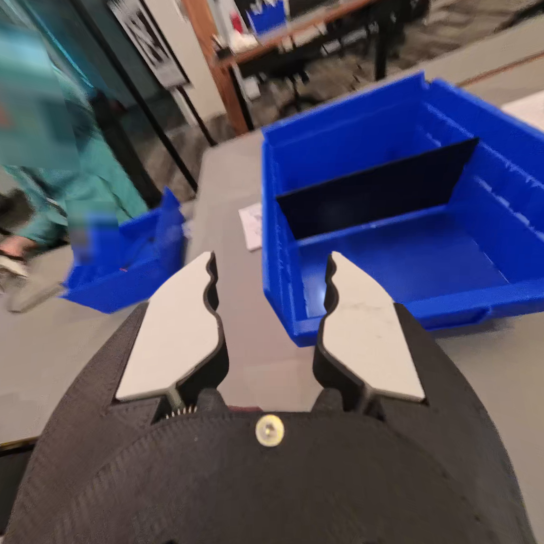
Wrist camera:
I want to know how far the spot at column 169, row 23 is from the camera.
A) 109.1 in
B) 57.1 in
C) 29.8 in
A) 109.1 in
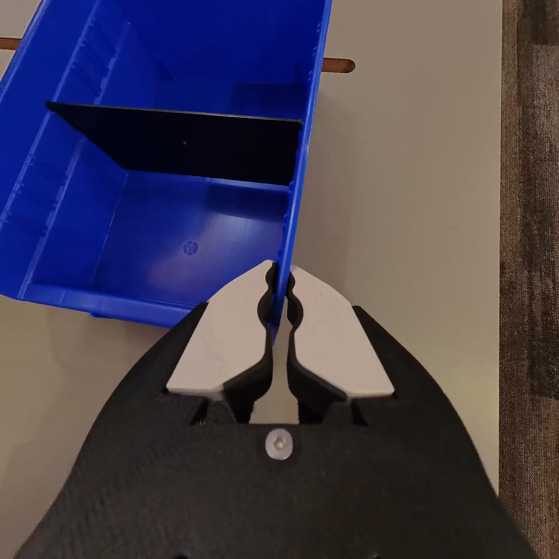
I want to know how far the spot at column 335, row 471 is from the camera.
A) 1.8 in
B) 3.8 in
A) 1.8 in
